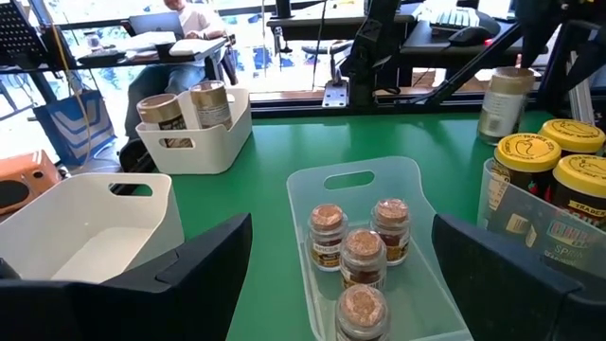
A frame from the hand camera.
Q1. Tool tip moves 4 inches along its heading. Still short of the tan-lidded jar seen at (327, 218) afterwards? Format: JSON
A1. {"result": true}

Q2. How far apart are the jaw tips and the translucent tray seen at (426, 316)? In inches, please. Format: JSON
A2. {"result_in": 8}

Q3. Sideways adjustment for the brownish-topped jar seen at (390, 223)? In inches, please. Format: JSON Count right as positive.
A3. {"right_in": 3}

